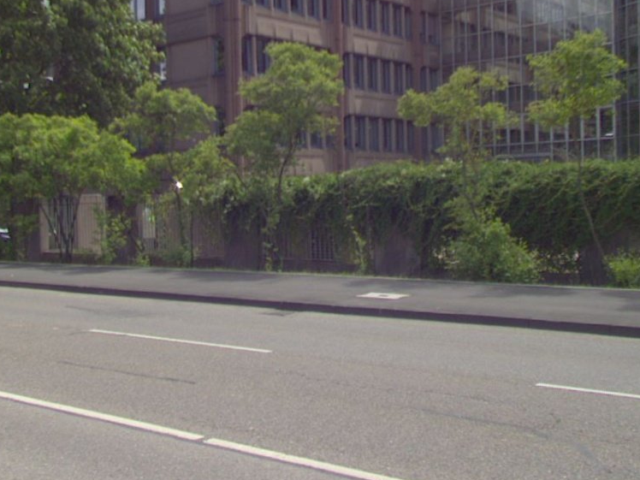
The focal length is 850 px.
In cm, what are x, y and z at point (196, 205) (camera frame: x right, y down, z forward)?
(-295, -79, 2008)

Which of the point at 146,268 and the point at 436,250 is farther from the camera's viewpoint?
the point at 146,268

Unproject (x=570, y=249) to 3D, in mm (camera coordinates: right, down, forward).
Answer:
(4929, 166, 17550)

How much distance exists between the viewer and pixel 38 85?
26.4 m

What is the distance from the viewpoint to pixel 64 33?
1072 inches

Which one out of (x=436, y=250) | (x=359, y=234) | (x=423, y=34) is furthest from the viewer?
(x=423, y=34)

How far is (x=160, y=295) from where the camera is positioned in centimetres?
1517

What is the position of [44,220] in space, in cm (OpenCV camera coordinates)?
(-908, -61, 2746)

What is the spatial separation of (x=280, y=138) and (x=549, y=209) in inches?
237

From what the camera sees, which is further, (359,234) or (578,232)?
(359,234)

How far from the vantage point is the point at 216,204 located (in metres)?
22.5

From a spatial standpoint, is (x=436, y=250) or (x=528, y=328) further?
(x=436, y=250)

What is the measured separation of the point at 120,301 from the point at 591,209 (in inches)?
351

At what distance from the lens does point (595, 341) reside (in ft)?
32.9

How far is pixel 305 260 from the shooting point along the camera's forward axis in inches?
834

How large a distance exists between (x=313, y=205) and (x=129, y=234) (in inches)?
278

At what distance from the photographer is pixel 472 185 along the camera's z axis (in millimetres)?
17969

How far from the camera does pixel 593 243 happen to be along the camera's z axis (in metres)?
17.0

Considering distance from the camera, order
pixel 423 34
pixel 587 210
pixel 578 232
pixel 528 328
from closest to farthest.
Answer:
pixel 528 328, pixel 587 210, pixel 578 232, pixel 423 34

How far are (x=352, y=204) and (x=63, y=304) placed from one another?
24.0 feet

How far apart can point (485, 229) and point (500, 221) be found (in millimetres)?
370

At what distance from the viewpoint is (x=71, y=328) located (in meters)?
11.5

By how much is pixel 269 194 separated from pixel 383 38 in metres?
27.6
